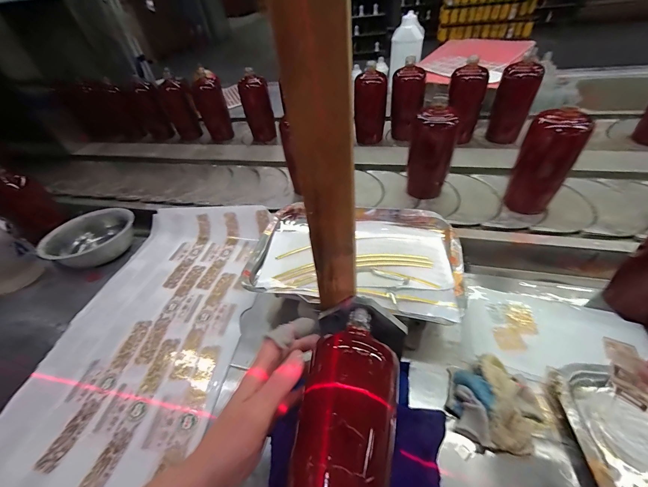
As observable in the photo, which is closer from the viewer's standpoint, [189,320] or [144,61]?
[189,320]

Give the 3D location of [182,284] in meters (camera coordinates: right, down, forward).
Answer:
(-0.253, 0.072, 0.498)

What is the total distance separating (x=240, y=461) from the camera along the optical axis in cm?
20.2

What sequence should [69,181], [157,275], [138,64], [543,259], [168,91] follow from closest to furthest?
[543,259] < [157,275] < [69,181] < [168,91] < [138,64]

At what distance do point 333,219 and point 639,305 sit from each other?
17.84 inches

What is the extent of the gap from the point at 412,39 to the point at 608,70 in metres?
0.73

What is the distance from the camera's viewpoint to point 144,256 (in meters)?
0.56

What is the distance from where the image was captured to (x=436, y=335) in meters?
0.39

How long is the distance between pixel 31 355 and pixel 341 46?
1.909ft

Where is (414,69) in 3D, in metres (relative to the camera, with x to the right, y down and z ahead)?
(0.218, -0.420, 0.676)

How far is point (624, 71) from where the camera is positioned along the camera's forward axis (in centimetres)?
99.6

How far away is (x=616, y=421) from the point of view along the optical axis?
30.1cm

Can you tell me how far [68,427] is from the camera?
33.7 cm

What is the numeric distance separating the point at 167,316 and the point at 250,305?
0.437 feet

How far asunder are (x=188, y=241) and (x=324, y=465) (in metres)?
0.50

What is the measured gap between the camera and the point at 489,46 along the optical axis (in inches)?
37.47

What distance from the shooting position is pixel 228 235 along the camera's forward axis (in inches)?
22.86

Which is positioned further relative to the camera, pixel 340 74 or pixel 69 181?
pixel 69 181

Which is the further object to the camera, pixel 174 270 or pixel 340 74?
pixel 174 270

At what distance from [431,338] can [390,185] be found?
1.178 feet

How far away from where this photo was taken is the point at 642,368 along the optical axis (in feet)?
0.74

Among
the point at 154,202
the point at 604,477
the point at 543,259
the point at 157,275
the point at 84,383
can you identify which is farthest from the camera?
the point at 154,202

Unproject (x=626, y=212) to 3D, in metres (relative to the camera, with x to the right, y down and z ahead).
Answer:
(0.531, -0.054, 0.491)
